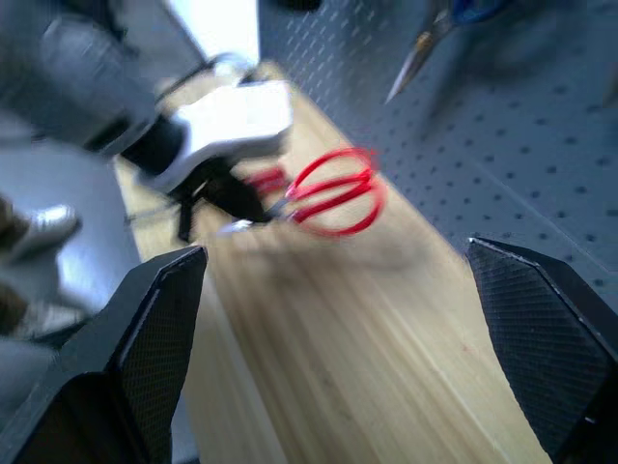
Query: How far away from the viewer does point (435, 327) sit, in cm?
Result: The camera is 32.6 centimetres from point (435, 327).
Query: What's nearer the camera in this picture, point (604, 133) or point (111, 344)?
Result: The closer one is point (111, 344).
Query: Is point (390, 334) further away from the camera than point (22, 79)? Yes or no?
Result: yes
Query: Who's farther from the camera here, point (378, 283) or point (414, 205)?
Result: It's point (414, 205).
